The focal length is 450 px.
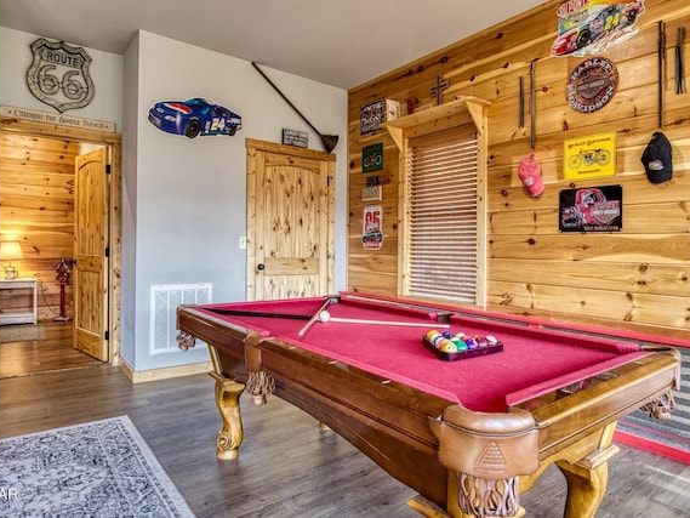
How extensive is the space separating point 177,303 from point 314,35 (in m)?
2.55

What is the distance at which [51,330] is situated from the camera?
5.87 metres

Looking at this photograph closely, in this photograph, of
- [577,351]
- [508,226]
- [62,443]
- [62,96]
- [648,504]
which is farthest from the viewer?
[62,96]

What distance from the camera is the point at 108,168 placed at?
4.21 m

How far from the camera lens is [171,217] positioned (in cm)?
390

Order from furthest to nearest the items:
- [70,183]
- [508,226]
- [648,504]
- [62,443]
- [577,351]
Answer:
[70,183] > [508,226] > [62,443] > [648,504] > [577,351]

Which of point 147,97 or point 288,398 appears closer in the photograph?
point 288,398

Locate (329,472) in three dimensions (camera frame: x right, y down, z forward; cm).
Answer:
(-8, 108, 227)

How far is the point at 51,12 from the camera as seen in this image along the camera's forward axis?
340 centimetres

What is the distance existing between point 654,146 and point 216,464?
9.63 feet

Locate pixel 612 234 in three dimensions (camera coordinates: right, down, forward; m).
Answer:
(1.64, -0.15, 2.73)

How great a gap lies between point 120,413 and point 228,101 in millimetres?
2773

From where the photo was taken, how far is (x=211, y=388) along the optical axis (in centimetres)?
360

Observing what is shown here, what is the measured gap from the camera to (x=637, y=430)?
262 centimetres

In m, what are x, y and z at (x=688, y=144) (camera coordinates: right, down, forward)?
(1.88, -0.62, 2.44)

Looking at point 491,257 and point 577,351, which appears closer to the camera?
point 577,351

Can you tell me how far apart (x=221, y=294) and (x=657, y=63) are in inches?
144

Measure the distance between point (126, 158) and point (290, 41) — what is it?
1.77m

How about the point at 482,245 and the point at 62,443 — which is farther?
the point at 482,245

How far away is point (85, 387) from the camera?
3567mm

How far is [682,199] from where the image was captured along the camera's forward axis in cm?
245

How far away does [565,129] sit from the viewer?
2.96 meters

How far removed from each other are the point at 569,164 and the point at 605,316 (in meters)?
0.99
